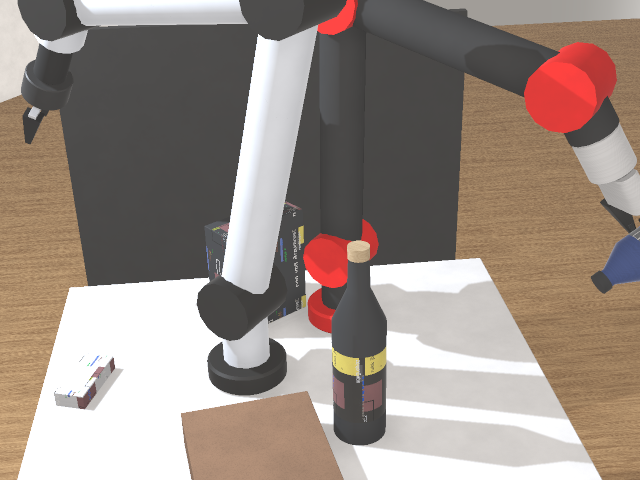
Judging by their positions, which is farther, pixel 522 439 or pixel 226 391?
pixel 226 391

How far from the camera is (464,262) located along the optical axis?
177.4 centimetres

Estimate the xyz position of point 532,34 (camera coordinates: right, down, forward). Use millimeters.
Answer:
(1325, -1282, 5713)

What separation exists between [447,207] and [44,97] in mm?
924

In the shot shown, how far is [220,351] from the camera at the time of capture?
1.46 meters

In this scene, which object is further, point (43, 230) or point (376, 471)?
point (43, 230)

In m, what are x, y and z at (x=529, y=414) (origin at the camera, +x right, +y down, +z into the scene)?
(0.310, 0.258, 1.356)

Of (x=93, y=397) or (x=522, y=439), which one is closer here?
(x=522, y=439)

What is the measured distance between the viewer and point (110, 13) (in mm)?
1241

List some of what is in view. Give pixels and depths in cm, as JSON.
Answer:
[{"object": "bottle", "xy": [359, 355], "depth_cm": 123.3}]

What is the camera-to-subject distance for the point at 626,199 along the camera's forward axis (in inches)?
47.25

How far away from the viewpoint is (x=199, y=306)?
138.4 centimetres

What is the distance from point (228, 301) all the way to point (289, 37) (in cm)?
41.6

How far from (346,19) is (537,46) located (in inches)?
11.04

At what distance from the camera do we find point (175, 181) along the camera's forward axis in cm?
189.5

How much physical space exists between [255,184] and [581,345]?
1698 millimetres

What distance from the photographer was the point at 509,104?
4.56 meters

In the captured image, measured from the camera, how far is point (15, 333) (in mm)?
2798
